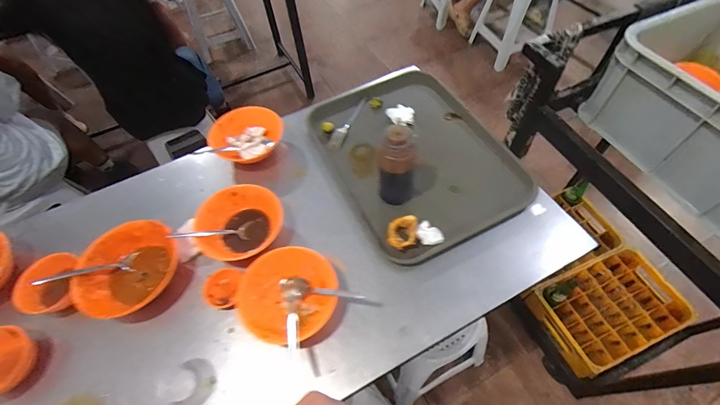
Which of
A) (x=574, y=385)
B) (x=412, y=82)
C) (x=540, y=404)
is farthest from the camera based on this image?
(x=540, y=404)

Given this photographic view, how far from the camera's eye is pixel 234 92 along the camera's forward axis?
2.167 m

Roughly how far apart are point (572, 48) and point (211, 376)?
3.179 feet

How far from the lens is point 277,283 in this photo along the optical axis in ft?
1.940

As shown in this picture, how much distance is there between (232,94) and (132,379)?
192.3 centimetres

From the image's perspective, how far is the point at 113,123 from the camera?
1.926 m

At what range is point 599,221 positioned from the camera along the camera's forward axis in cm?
129.4

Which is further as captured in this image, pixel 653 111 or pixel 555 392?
pixel 555 392

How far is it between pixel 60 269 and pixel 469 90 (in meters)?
2.232

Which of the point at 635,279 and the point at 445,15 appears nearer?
the point at 635,279

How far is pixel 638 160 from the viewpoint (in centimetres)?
67.8

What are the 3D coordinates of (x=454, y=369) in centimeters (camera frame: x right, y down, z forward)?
(32.0, 56.4, 114.6)

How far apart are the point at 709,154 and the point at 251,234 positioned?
81.0 centimetres

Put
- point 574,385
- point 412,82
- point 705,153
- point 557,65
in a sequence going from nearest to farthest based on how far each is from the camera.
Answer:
1. point 705,153
2. point 557,65
3. point 412,82
4. point 574,385

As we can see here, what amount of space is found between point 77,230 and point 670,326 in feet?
5.664

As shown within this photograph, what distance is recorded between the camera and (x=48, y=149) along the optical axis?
3.887 ft

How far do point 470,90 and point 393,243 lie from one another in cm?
194.2

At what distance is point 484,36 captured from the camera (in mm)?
2445

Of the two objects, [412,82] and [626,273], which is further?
[626,273]

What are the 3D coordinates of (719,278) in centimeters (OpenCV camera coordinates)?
(61.1, 12.9, 57.8)

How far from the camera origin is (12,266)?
65.2 cm

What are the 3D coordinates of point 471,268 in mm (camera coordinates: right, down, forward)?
(195, 116, 596)

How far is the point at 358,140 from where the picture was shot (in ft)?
2.541
